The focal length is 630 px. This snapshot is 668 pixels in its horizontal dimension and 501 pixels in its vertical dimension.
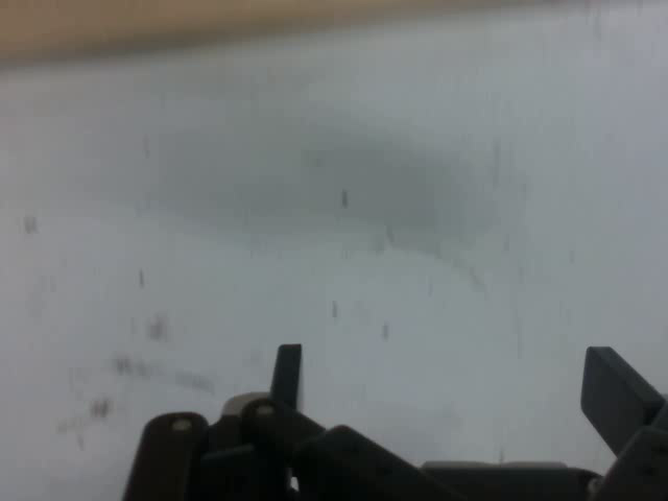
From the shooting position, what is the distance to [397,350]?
280 mm

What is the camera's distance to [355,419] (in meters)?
0.283

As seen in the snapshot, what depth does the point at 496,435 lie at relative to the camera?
0.922 ft

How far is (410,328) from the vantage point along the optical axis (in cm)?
27.9

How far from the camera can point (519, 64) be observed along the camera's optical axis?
10.69 inches

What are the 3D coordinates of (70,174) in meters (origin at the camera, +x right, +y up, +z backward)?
(-0.117, 0.033, -0.281)

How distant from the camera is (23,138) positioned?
28.1cm

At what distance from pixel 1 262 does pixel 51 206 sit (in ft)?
0.112

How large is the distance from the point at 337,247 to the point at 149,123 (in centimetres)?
9.9

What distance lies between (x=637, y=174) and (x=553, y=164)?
35 millimetres

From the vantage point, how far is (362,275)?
27.9 centimetres

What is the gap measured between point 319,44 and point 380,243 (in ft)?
0.297

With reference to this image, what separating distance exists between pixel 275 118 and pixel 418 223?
3.07 inches

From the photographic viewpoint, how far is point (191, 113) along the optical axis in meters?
0.278

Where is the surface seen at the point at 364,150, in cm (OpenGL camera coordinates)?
(1.3, 4.3, -27.6)

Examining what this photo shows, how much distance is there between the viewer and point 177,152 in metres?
0.279

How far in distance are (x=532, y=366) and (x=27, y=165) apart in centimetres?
24.0

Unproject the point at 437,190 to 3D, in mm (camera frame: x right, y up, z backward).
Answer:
(45, 26, -275)
